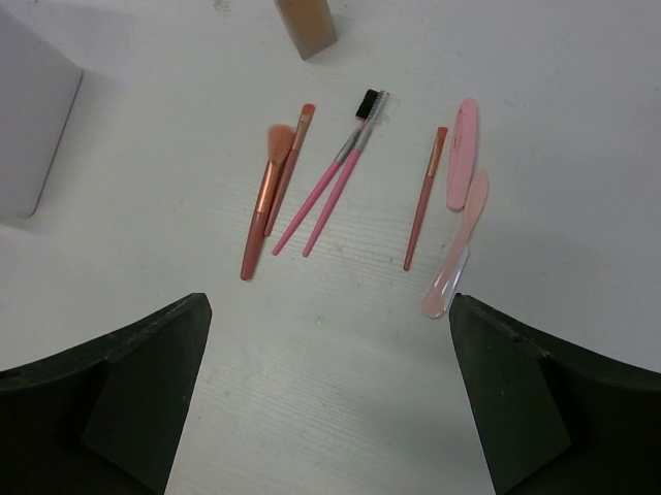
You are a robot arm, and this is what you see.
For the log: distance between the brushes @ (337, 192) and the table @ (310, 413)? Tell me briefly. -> Somewhere around 153 millimetres.
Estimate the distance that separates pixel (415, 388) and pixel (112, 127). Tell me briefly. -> It's about 316 millimetres.
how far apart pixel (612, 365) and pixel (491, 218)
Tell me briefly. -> Just about 200 millimetres.
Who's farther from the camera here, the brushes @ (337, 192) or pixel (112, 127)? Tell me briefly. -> Pixel (112, 127) is the farther one.
